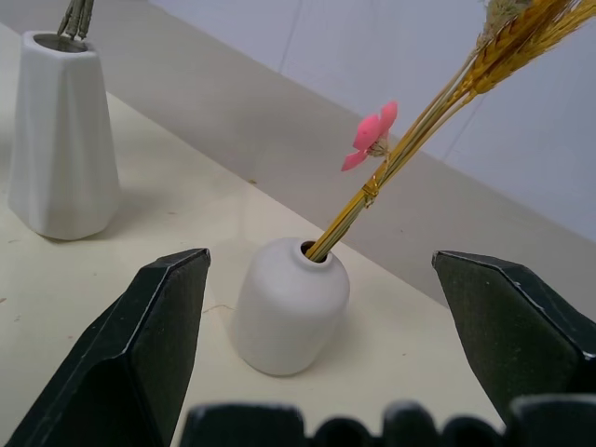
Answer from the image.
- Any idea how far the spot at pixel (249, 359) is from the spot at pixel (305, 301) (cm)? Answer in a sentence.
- The straight-line distance between the spot at pixel (249, 359) and the spot at pixel (305, 301) is 7.3 cm.
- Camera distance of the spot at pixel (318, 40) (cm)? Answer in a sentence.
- Measured from the camera, the spot at pixel (318, 40) is 73.7 cm away.
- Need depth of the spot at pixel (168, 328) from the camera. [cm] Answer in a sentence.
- The spot at pixel (168, 328) lies at roughly 7.0 cm from the camera.
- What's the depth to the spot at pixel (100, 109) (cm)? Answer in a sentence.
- The spot at pixel (100, 109) sits 25.3 cm from the camera.
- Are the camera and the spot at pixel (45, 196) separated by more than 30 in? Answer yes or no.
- no
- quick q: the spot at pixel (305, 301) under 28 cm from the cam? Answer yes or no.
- yes
